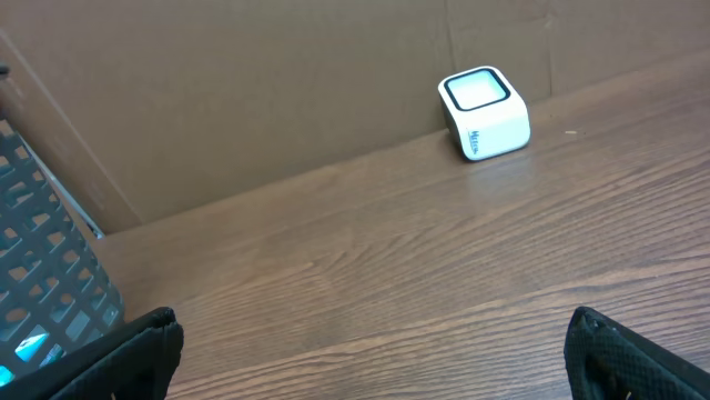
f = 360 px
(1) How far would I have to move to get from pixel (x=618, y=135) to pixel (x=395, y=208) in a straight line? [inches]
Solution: roughly 11.2 inches
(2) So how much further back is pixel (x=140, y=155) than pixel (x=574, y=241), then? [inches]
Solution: roughly 13.3 inches
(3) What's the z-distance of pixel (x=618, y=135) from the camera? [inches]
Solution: roughly 17.1 inches
